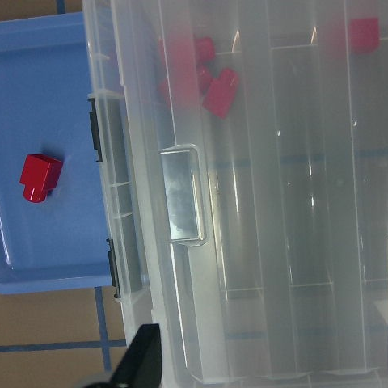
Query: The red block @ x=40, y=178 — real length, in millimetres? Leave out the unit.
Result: 62
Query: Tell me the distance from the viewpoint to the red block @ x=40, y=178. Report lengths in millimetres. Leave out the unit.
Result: 463
